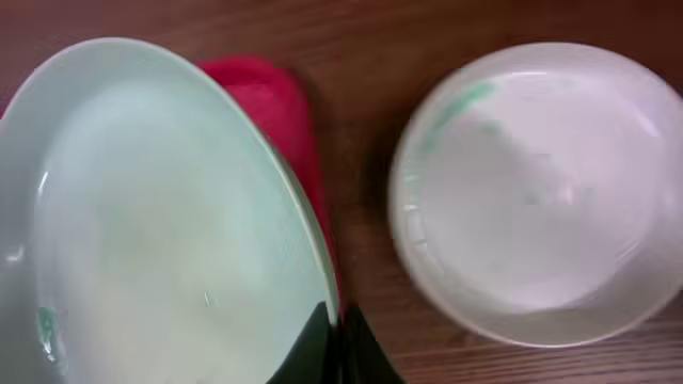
Determine whether point [173, 243] is positioned farther from the camera than point [658, 347]. (yes/no) no
For my depth test, please say which of the pale cyan plate @ [160, 213] and the white plate @ [534, 192] is the farther object. the white plate
What's the distance from my viewpoint to point [490, 298]? 9.1 in
Find the depth of point [68, 186]. 6.1 in
Which of these is closer to the viewer: point [605, 148] or point [21, 148]? point [21, 148]
Looking at this photo, what's the depth of point [495, 314]? 8.9 in
